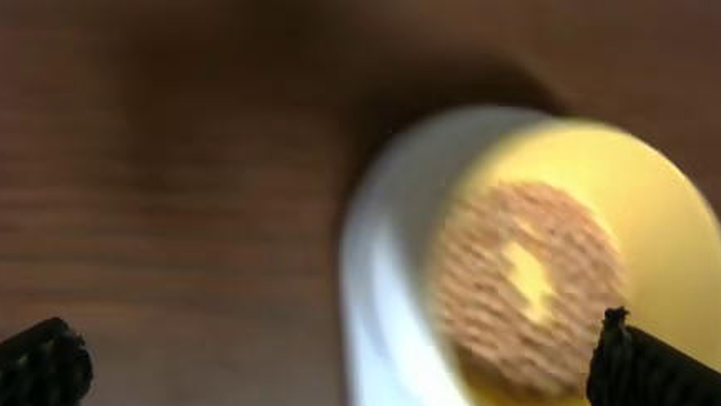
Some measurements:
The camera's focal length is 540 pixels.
Question: For this image, determine the depth of the spot at (175, 82). No need to be exact.
Answer: Approximately 24 cm

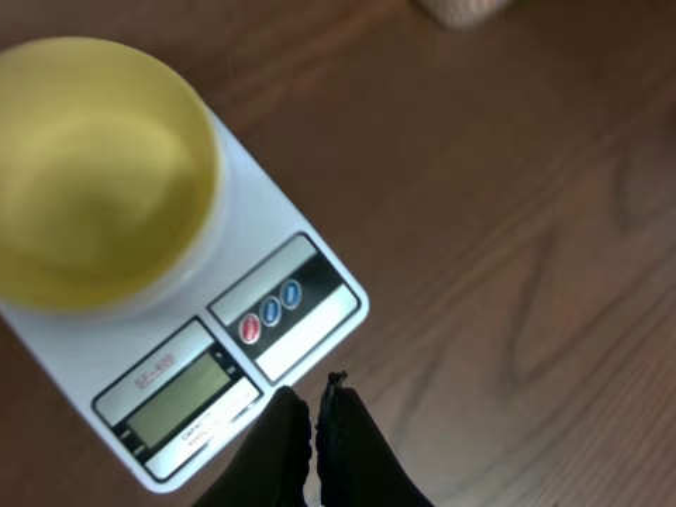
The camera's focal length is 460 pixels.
Question: For this image, determine the depth of the spot at (297, 240). No need to be exact.
Answer: Approximately 26 cm

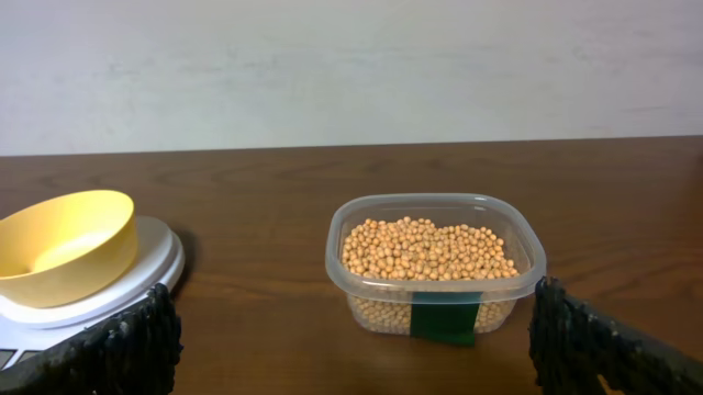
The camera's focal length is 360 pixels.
Question: For this image, determine the depth of the spot at (25, 44). No need to be exact.
Answer: Approximately 56 cm

